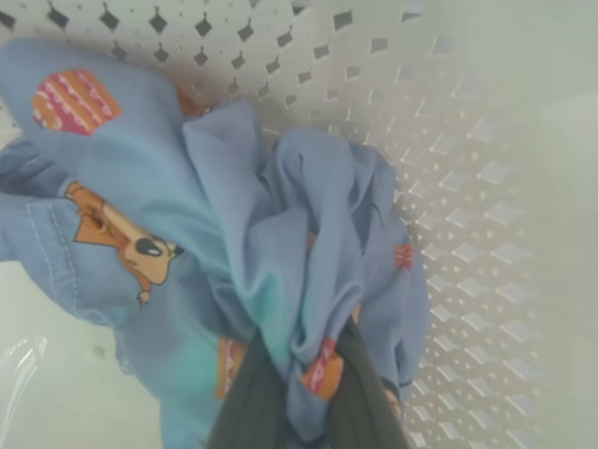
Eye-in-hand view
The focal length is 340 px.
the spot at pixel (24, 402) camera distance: 15.1 cm
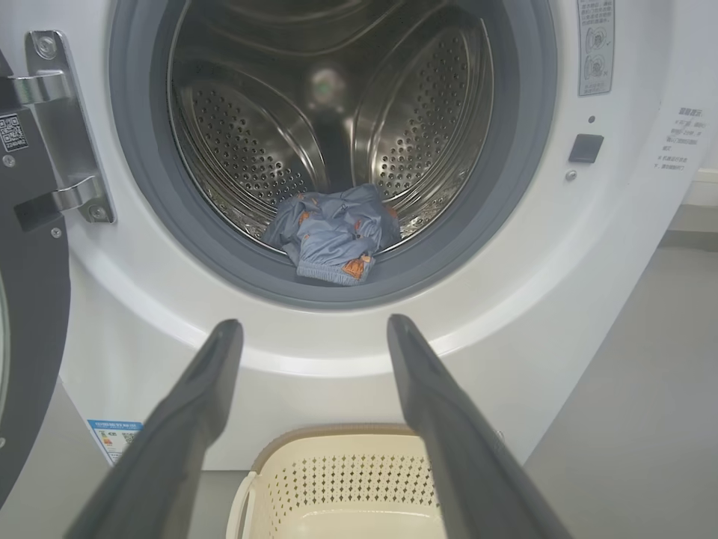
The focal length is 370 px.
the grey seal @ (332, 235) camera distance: 37.9 cm
